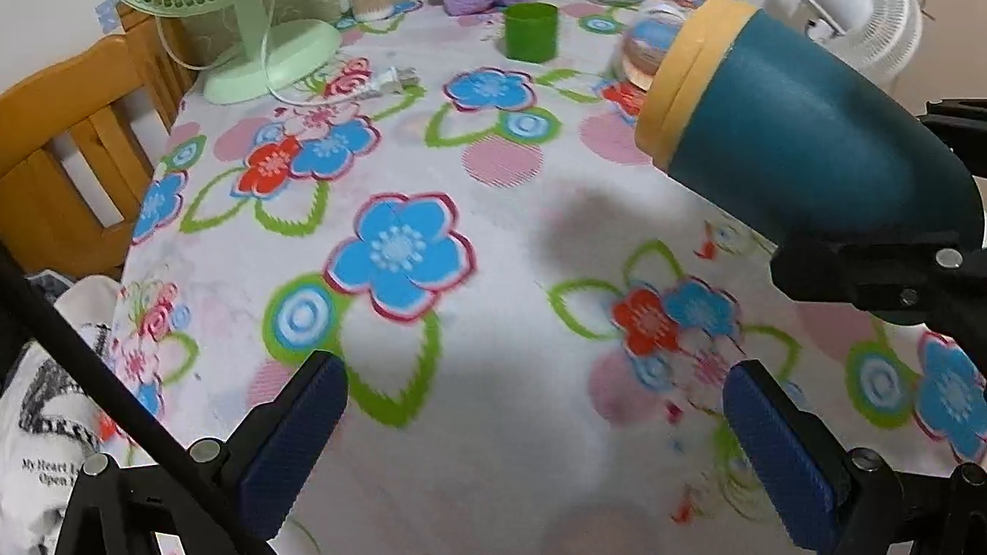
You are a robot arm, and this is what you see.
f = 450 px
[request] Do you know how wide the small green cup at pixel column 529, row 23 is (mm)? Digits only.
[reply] 48
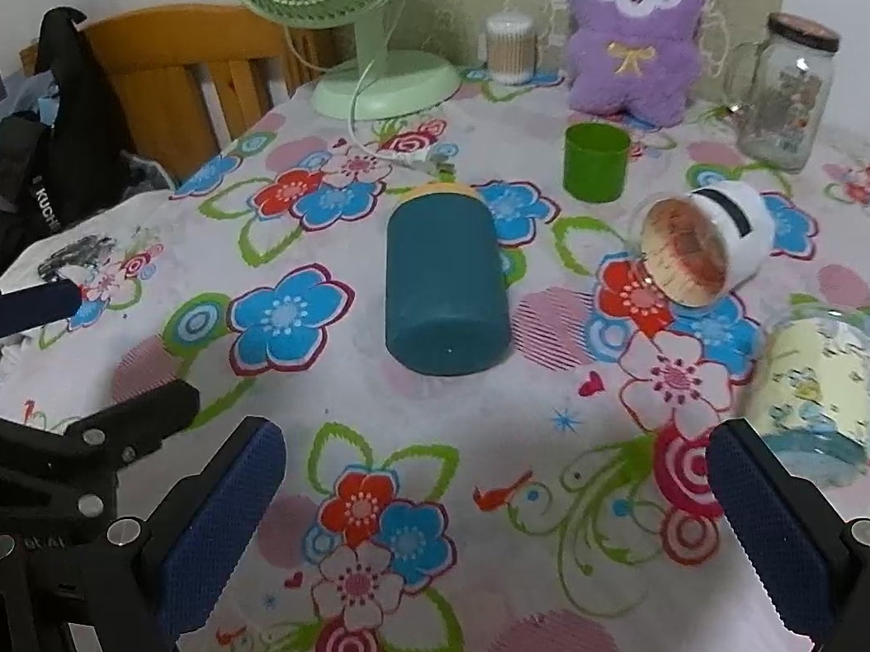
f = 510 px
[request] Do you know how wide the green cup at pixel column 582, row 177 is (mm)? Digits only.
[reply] 48
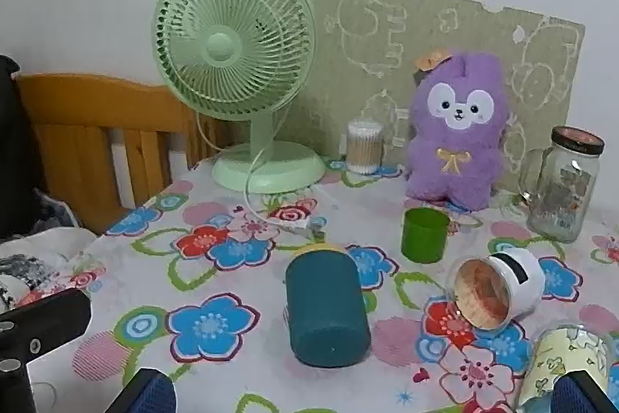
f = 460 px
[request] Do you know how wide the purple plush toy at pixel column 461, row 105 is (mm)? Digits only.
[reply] 122
